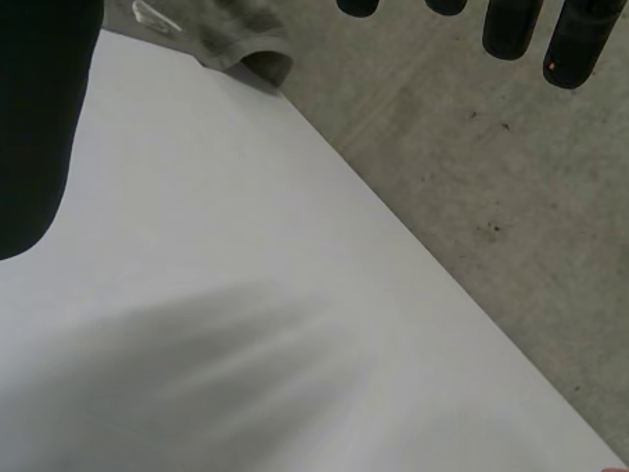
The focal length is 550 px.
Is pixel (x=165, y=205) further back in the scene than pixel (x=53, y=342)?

yes

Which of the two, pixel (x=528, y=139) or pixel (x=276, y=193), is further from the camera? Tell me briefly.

Of pixel (x=528, y=139) and pixel (x=276, y=193), the one with the larger depth is pixel (x=528, y=139).

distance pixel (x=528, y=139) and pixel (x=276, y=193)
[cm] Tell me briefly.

The segment joining pixel (x=528, y=139) and pixel (x=276, y=193) has a length of 31.1 centimetres.

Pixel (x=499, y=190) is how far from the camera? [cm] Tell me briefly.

The range from the camera to pixel (x=499, y=190) is 61.9 centimetres.

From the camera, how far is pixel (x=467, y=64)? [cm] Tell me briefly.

From the viewpoint of this photo, pixel (x=467, y=64) is 62.4 centimetres away.

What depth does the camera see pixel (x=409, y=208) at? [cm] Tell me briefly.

From the viewpoint of this photo, pixel (x=409, y=208) is 67.2 centimetres away.

